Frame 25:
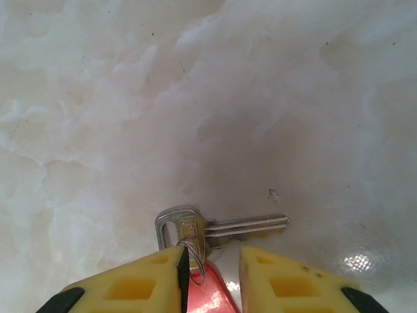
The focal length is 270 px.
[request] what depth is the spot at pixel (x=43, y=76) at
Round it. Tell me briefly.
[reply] Its depth is about 12 cm.
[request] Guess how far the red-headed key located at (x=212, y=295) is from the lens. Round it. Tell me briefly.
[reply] Close to 11 cm.
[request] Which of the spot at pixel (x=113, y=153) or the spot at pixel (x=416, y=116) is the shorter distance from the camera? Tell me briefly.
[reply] Going with the spot at pixel (x=416, y=116).
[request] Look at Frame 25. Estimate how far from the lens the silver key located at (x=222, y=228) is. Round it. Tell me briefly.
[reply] Somewhere near 11 cm.
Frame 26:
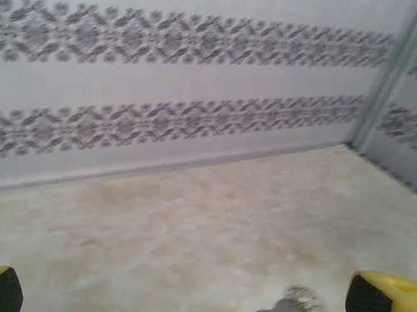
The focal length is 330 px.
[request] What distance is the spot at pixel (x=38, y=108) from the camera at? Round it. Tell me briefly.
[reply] It's about 42 cm away.
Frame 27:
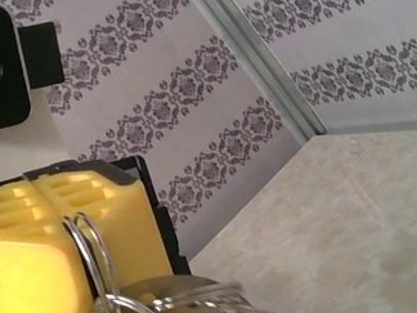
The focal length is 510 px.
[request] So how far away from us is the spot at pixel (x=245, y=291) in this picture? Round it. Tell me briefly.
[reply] I'd say 63 cm.
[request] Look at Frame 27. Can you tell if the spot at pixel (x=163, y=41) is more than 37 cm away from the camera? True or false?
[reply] true
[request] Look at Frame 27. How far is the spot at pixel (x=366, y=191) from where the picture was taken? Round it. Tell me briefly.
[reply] Estimated at 65 cm.
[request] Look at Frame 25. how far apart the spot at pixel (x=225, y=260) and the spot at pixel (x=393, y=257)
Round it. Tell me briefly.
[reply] ~6 cm
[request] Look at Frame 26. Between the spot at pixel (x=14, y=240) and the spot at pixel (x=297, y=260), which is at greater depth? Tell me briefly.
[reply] That would be the spot at pixel (x=297, y=260).
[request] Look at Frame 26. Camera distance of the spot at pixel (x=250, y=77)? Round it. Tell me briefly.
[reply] The camera is 58 cm from the spot at pixel (x=250, y=77).
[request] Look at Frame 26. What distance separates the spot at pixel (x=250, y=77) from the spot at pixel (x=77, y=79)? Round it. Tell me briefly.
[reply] Approximately 29 cm.
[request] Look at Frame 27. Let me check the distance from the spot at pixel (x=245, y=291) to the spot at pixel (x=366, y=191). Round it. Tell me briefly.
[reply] Estimated: 19 cm.
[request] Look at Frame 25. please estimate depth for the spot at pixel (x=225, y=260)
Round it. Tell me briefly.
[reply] About 11 cm from the camera.
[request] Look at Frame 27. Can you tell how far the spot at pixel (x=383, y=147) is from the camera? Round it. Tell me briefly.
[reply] 71 cm or so.
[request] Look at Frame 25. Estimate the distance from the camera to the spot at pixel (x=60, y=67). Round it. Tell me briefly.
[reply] Somewhere near 12 cm.
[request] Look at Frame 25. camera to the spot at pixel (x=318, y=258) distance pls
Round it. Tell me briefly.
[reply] Looks like 10 cm.
